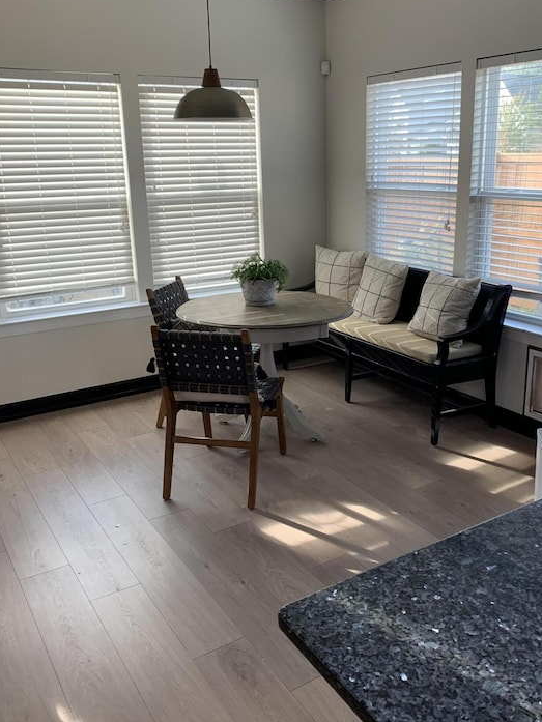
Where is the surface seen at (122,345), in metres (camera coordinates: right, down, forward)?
(-1.04, -0.11, 4.75)

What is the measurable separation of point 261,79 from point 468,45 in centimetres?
162

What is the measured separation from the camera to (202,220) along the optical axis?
4939mm

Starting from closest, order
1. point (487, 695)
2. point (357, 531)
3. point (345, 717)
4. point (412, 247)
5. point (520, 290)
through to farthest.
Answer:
point (487, 695) < point (345, 717) < point (357, 531) < point (520, 290) < point (412, 247)

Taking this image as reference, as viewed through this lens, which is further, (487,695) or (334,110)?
(334,110)

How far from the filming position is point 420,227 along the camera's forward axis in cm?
461

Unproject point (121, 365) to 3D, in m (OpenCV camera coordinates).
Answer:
(-1.06, 0.03, 4.79)

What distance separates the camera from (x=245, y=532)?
304cm

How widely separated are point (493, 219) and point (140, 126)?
2.42 metres

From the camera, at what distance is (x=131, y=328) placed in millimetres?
4757

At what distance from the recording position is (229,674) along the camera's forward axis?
7.29ft

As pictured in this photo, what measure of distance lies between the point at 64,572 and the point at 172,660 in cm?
74

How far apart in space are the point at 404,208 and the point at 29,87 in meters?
2.59

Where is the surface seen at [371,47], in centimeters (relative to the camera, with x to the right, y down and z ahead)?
(72, -225, 467)

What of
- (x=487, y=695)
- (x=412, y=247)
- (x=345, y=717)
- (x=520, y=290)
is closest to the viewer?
(x=487, y=695)

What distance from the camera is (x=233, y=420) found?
4353 mm

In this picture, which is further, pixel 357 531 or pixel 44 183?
pixel 44 183

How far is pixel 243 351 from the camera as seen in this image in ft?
9.89

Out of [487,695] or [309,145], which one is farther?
[309,145]

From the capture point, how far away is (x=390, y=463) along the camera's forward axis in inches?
145

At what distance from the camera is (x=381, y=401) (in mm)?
4602

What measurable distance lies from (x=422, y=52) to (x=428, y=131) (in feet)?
1.63

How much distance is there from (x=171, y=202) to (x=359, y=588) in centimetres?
406
